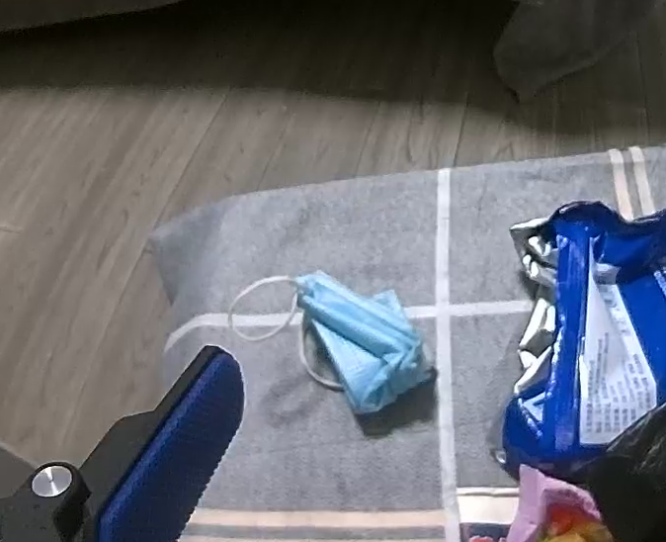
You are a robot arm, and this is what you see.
- What's the depth to the spot at x=347, y=304 in mm?
- 320 millimetres
- Between the spot at x=410, y=336 and the spot at x=15, y=120, how much farther out is the latter in mm?
- 685 millimetres
- what is distance of the spot at x=526, y=455 to the camera
(in mm)
- 247 millimetres
